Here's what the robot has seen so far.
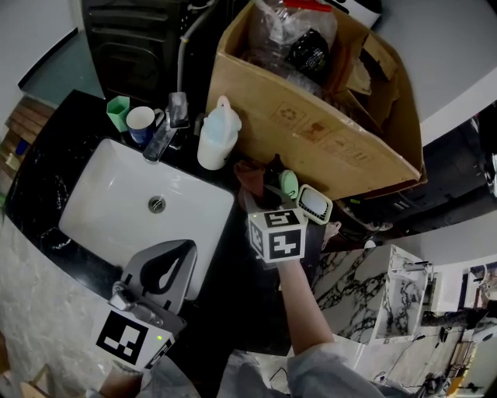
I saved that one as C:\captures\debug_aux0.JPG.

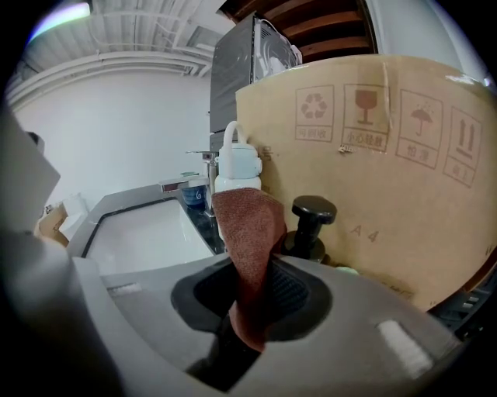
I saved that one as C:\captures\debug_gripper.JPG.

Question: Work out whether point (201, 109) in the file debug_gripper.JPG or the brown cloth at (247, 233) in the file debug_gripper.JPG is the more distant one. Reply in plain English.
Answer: I'd go with point (201, 109) in the file debug_gripper.JPG.

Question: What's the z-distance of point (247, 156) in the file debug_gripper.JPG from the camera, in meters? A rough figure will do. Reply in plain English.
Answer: Its depth is about 0.18 meters.

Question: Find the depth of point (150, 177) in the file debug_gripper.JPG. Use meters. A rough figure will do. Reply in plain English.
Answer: The camera is 1.74 meters from point (150, 177) in the file debug_gripper.JPG.

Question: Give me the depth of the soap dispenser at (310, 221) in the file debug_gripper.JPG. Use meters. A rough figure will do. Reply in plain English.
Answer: 0.09 meters, roughly.

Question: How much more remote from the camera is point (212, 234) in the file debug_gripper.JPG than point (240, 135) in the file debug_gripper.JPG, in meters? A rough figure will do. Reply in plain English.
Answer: 0.04 meters.

